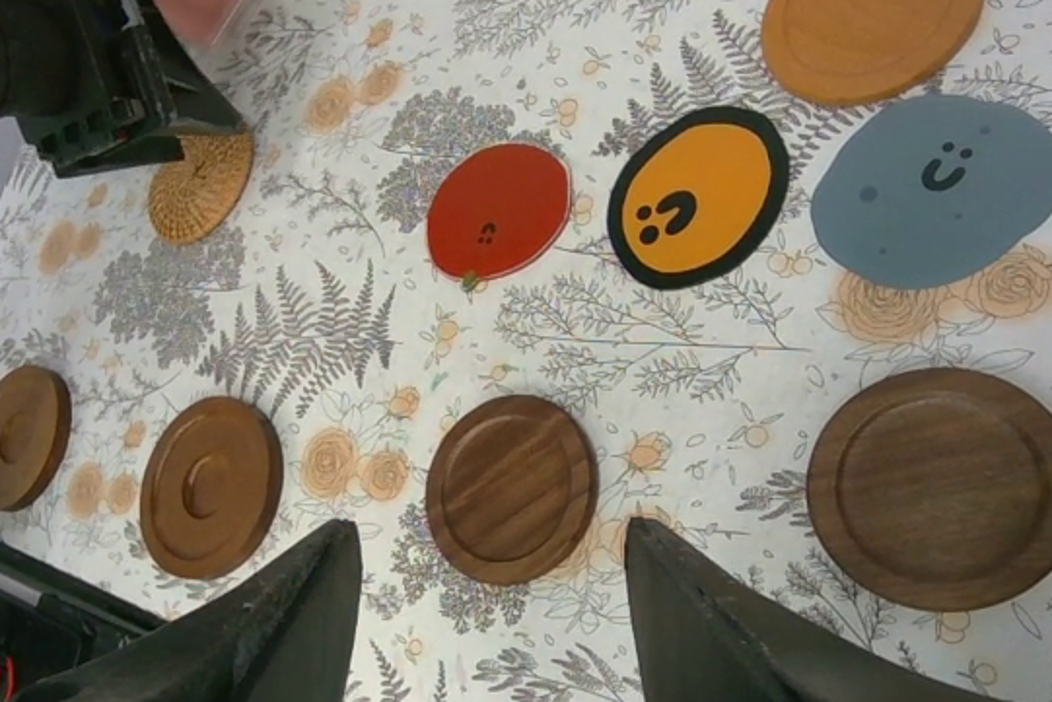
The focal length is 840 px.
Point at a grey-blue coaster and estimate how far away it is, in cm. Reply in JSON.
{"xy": [944, 183], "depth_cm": 33.3}
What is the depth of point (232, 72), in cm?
60.0
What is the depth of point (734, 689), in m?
0.083
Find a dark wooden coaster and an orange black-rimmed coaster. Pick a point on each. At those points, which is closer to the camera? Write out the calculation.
Dark wooden coaster: at (210, 498), depth ≈ 49.4 cm
Orange black-rimmed coaster: at (697, 199), depth ≈ 38.6 cm
Compare the depths: 38.6 < 49.4
Answer: orange black-rimmed coaster
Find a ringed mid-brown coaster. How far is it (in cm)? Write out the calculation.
Pixel: (944, 461)
Edge pixels: (945, 368), (945, 609)
Size in pixels = 609 - 368 = 241 px
Actual size ≈ 8.9 cm
Depth = focal length * actual size / size in pixels = 840 * 8.9 / 241 = 31.0 cm
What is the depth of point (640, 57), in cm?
42.4
